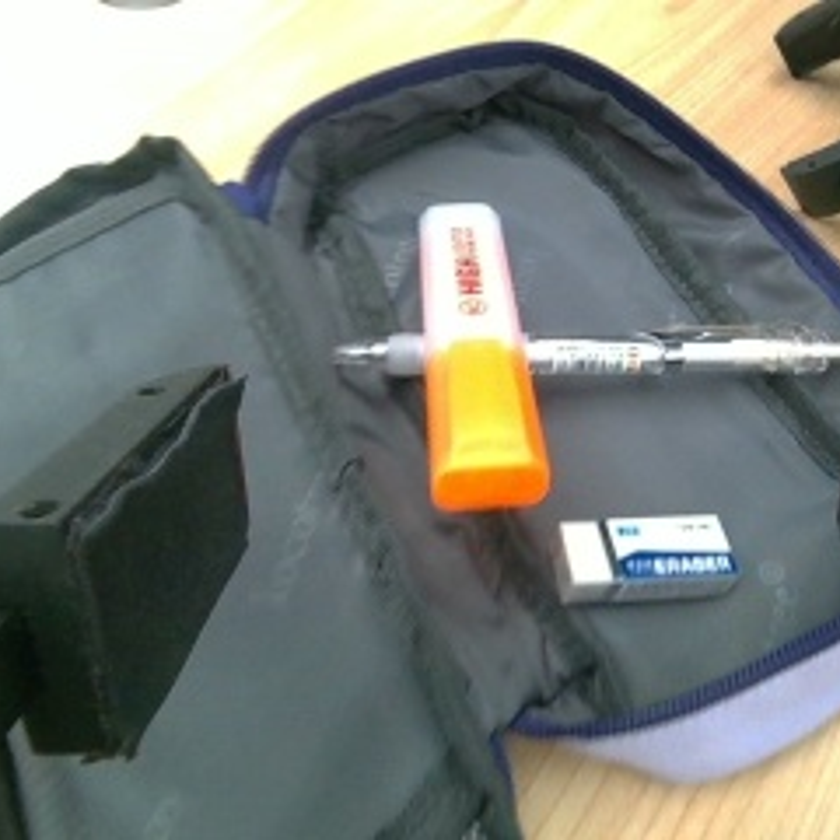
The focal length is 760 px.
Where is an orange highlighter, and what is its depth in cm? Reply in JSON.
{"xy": [488, 456], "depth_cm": 15.4}
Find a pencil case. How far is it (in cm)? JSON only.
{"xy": [397, 645], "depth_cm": 15.8}
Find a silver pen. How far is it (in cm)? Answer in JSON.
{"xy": [750, 348], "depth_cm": 21.5}
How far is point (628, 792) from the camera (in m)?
0.177
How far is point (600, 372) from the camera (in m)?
0.226
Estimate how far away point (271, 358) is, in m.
0.188
